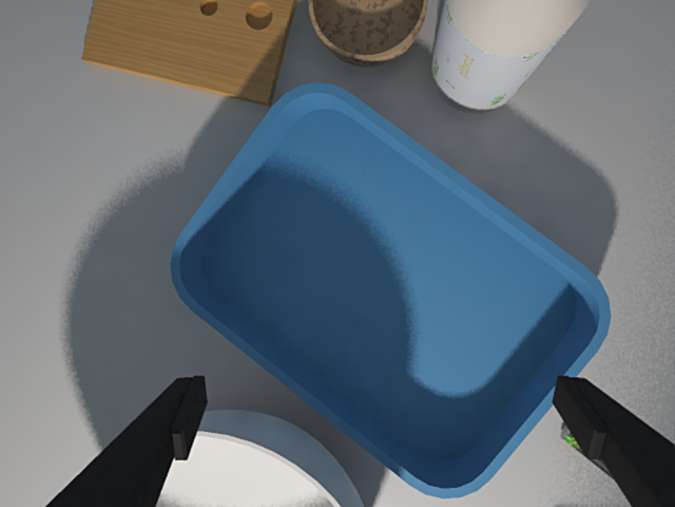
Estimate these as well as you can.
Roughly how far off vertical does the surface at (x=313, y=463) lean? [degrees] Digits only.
5

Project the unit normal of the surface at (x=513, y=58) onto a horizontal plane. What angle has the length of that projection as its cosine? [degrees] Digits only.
0

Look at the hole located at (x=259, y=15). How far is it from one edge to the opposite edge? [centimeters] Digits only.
1.7

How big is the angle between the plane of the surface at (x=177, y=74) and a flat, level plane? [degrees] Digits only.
0

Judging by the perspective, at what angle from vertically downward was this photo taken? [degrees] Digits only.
7

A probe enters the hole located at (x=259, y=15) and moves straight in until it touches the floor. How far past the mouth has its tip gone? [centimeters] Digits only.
0.5

